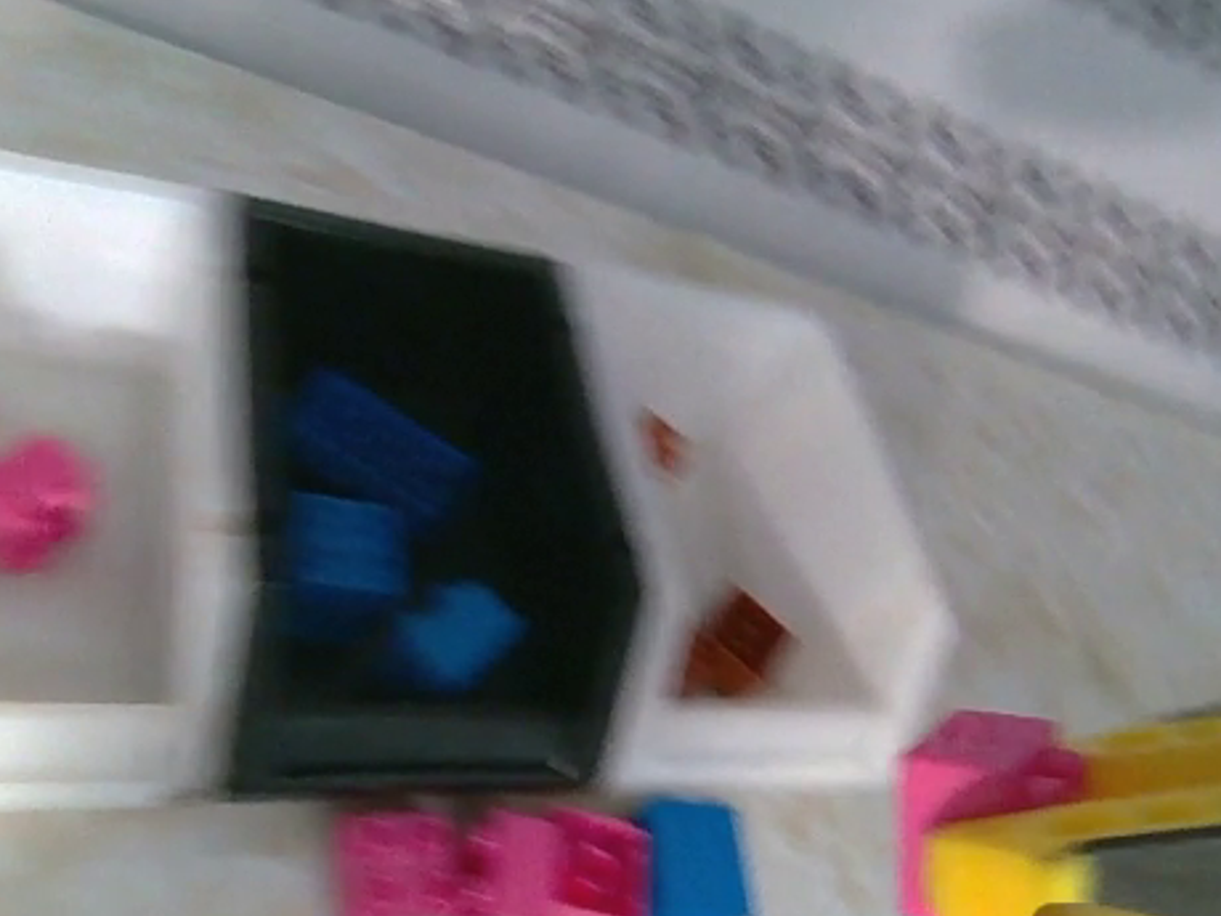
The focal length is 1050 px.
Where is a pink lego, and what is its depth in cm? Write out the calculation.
Pixel: (394, 856)
Endpoints: (338, 874), (455, 874)
Size in the image = 455 - 338 = 117 px
Actual size ≈ 3.3 cm
Distance from the camera = focal length · actual size / size in the image = 1050 · 3.3 / 117 = 29.6 cm
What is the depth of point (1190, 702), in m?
0.52
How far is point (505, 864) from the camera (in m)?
0.30
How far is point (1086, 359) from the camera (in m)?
0.64
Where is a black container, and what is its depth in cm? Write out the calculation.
Pixel: (455, 330)
Endpoints: (427, 789), (448, 242)
Size in the image = √((448 - 427)² + (789 - 242)²) = 547 px
Actual size ≈ 18.1 cm
Distance from the camera = focal length · actual size / size in the image = 1050 · 18.1 / 547 = 34.7 cm
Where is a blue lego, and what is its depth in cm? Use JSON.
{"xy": [702, 906], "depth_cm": 31.8}
